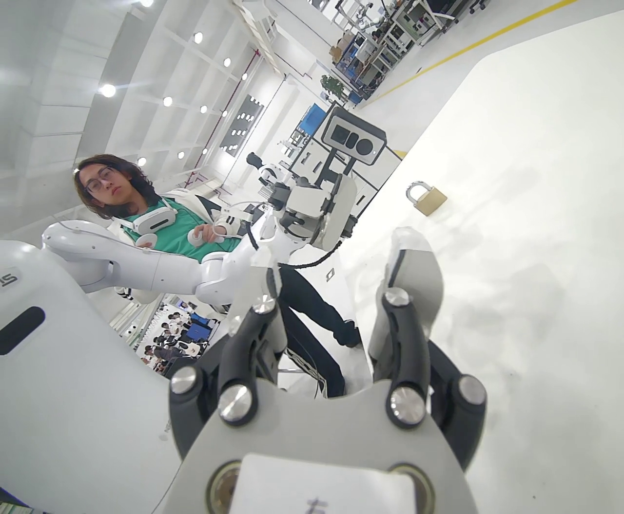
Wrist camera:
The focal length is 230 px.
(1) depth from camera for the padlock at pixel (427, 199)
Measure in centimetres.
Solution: 39 centimetres
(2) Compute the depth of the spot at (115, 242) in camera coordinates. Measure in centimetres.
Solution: 48 centimetres
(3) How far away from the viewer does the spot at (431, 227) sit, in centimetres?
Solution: 38 centimetres
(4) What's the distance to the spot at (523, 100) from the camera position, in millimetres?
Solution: 335 millimetres
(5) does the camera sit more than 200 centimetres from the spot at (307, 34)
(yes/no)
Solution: Yes
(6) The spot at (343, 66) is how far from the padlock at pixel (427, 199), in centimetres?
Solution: 656 centimetres
